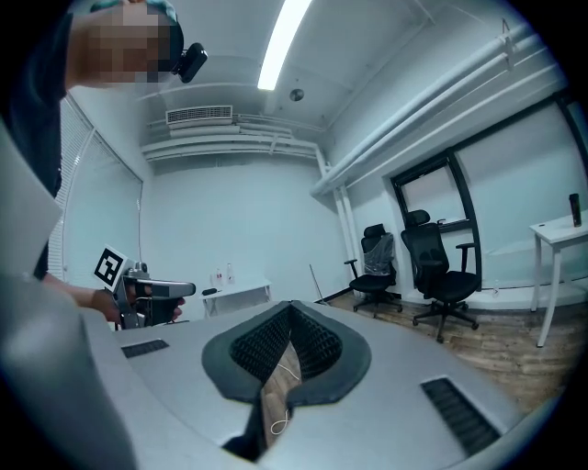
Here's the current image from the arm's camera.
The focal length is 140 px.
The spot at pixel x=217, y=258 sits 1.93 m from the camera.
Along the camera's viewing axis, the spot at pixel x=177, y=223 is 1.79 m out.
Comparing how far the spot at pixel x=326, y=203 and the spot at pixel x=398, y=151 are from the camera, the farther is the spot at pixel x=326, y=203.
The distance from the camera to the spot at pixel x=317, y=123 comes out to 2.43 m.
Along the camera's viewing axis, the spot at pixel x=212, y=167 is 2.12 m out.
